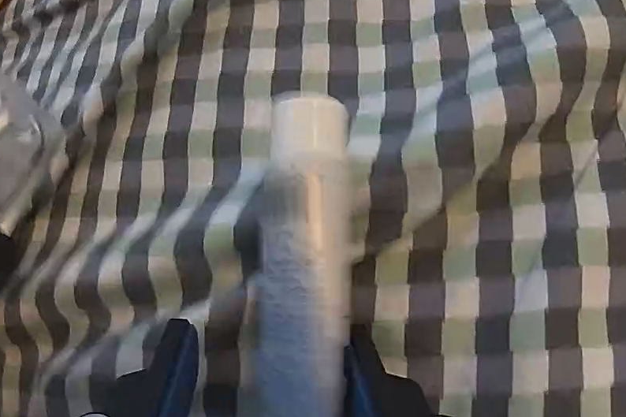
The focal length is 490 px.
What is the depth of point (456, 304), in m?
0.11
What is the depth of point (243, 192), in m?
0.14
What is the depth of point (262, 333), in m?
0.12
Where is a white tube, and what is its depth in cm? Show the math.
Position in the image: (312, 186)
Edge pixels: (256, 334), (348, 336)
Size in pixels = √((348 - 256)² + (336 - 334)²) = 92 px
Physical size ≈ 2.2 cm
Distance from the camera = focal length × physical size / size in pixels = 490 × 2.2 / 92 = 11.7 cm
